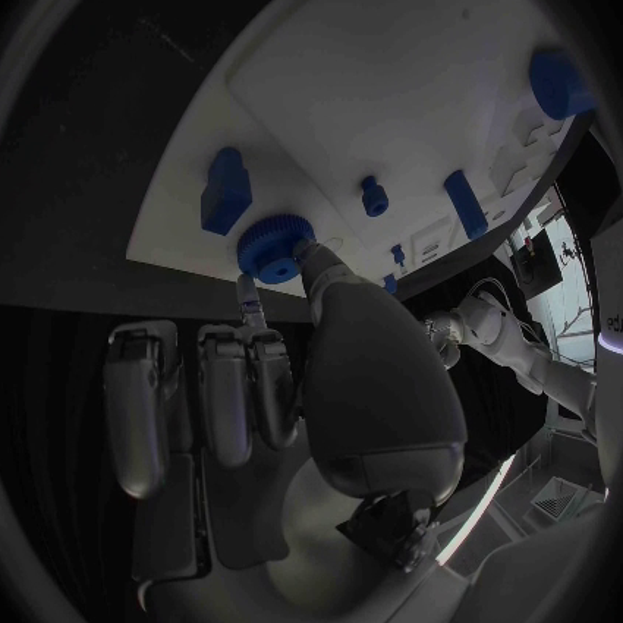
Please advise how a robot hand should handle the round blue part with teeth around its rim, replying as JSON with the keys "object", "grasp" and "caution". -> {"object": "round blue toothed part", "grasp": "pinch it gently but firmly from opposite sides between the thumb and a finger", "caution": "avoid squeezing hard on the teeth and keep clear of the neighbouring parts when lifting"}
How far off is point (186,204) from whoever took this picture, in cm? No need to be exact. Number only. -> 8
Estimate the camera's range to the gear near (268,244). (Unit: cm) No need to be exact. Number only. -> 12
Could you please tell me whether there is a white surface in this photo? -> Yes, there is a white surface in the upper part of the photo.
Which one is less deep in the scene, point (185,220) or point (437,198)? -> point (185,220)
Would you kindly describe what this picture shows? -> A dark robotic hand is touching a round, toothed blue part on a white surface, with several other blue parts nearby and a light-coloured robot arm on the right.
